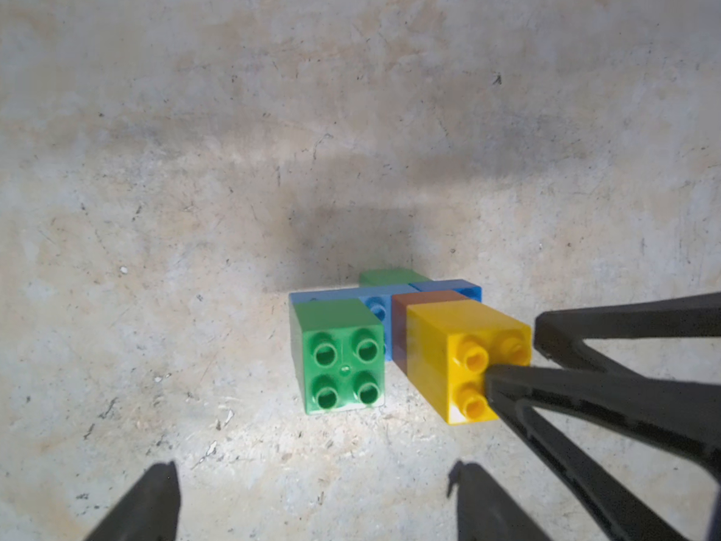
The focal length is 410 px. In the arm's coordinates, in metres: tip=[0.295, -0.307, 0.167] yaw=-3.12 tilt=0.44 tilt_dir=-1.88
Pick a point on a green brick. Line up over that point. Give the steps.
Green brick: at (341, 356)
Where the gripper would land: (265, 317)
Gap right in the picture: about 0.023 m
Gap up in the picture: about 0.007 m (measured in the arm's xy plane; from this camera angle, the point appears below the landing spot)
Picture right, in the arm's axes = (cos(yaw), sin(yaw)) = (cos(-3.12), sin(-3.12)) = (-1.000, -0.022)
Picture up, in the arm's axes = (-sin(yaw), cos(yaw)) = (0.022, -1.000)
Move = gap right * picture right + gap up * picture up = 0.023 * (-1.000, -0.022) + 0.007 * (0.022, -1.000) = (-0.023, -0.008) m
New position = tip + move = (0.295, -0.307) + (-0.023, -0.008) = (0.272, -0.315) m
Length of the move = sqrt((-0.023)^2 + (-0.008)^2) = 0.024 m
Lined up already (within 0.02 m)? 0.024 >= 0.02, so no
